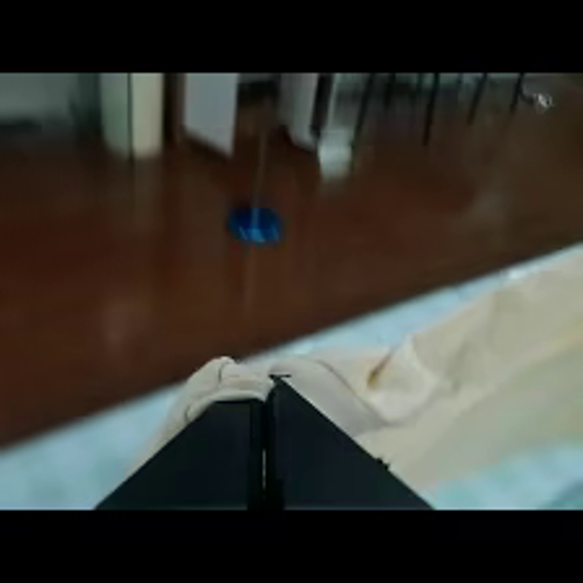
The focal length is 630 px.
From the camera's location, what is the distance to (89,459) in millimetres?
731

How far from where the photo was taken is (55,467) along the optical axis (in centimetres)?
71.9

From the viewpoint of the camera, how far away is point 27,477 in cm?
70.6

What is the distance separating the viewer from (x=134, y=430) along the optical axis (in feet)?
2.52

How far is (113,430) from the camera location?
76.3 centimetres

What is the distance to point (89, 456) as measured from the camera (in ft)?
2.40

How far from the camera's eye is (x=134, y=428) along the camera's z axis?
2.527 feet
